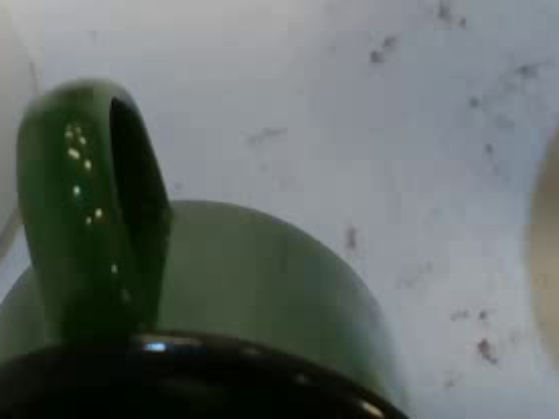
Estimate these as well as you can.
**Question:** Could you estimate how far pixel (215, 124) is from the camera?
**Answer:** 27.6 centimetres.

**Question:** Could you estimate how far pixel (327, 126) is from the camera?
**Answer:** 26.8 centimetres.

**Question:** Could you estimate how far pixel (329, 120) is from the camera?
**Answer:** 26.8 centimetres.

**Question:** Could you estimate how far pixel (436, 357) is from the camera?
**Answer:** 25.0 centimetres.

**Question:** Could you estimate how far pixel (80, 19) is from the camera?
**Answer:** 29.2 centimetres.

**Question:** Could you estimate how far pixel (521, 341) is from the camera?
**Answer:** 24.6 centimetres.

